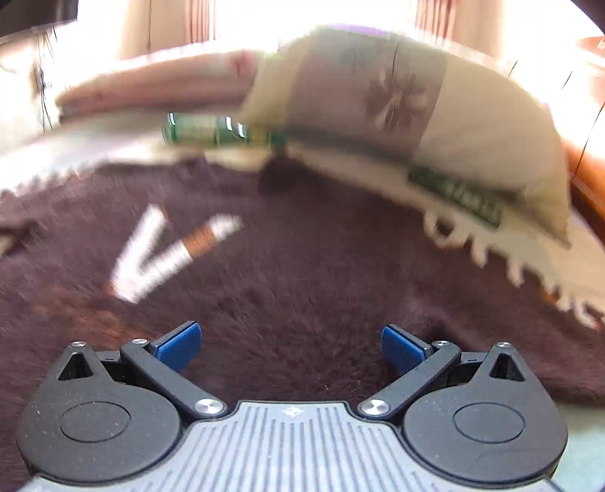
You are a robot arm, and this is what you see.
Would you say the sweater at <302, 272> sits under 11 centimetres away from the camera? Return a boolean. False
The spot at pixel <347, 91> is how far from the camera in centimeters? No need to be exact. 46 centimetres
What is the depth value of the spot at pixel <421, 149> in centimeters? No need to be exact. 44 centimetres
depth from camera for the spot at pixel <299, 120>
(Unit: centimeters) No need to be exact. 51 centimetres
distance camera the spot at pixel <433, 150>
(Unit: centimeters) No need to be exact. 43 centimetres
